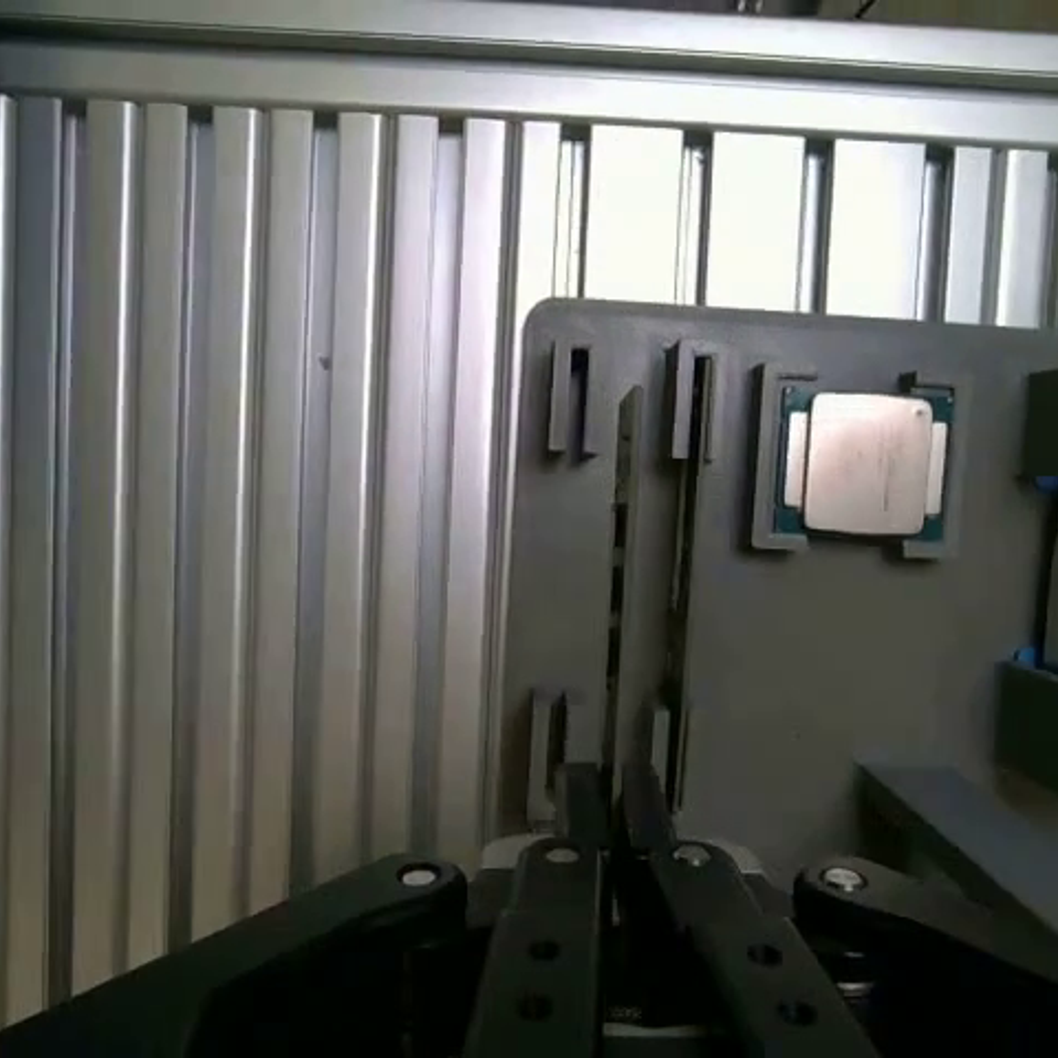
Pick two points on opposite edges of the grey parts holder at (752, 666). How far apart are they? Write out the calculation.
Real size ≈ 16.9 cm
Edge pixels: (513, 574), (1036, 609)
Size in the image = sqrt((1036 - 513)^2 + (609 - 574)^2) = 524 px
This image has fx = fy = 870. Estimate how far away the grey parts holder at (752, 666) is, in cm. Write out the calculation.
Depth = focal length * real size / size in the image = 870 * 16.9 / 524 = 28.1 cm
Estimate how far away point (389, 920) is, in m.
0.094
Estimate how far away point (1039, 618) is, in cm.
27.7
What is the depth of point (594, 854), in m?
0.112
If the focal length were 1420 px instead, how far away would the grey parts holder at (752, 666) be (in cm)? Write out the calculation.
Depth = focal length * real size / size in the image = 1420 * 16.9 / 524 = 45.8 cm
